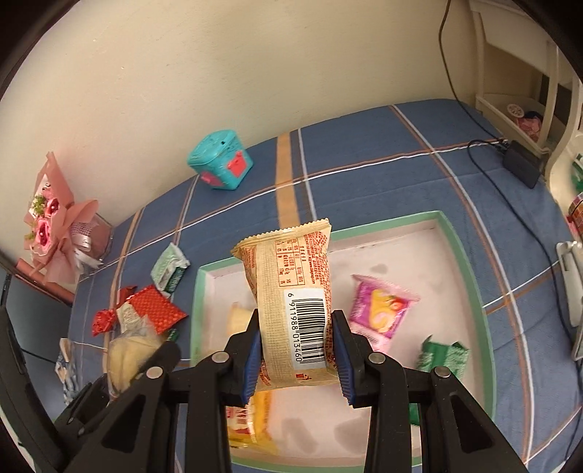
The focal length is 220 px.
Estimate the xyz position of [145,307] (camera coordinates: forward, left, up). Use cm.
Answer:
(27.4, 22.4, -7.7)

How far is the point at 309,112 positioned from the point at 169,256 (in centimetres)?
37.0

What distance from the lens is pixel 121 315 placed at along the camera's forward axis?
29.0 cm

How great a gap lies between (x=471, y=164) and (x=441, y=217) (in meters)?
0.15

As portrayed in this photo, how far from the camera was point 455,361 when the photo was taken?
13.0 centimetres

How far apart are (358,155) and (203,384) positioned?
0.33 meters

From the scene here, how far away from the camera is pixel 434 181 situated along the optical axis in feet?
0.77

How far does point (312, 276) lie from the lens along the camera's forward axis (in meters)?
0.11

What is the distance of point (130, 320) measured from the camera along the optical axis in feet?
0.92

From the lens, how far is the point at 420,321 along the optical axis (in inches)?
7.01

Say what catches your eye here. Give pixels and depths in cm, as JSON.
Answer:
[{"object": "tray", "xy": [462, 254], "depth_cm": 16.4}, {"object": "small pale snack", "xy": [237, 316], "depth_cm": 20.5}, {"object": "yellow packet", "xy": [255, 418], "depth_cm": 15.7}, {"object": "pink packet", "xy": [379, 309], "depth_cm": 16.5}, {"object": "green packet", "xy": [441, 356], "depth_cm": 13.7}, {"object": "barcode", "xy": [292, 294], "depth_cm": 10.8}]

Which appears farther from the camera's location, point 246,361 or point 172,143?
point 172,143

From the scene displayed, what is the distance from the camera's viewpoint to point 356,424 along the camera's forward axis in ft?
0.51

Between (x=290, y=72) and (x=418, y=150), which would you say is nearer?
(x=418, y=150)

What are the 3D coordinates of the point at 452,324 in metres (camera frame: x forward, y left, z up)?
(0.164, -0.146, -0.063)

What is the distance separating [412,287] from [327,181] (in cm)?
17.5

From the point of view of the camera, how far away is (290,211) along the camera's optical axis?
28.6 centimetres

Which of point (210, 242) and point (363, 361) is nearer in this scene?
point (363, 361)
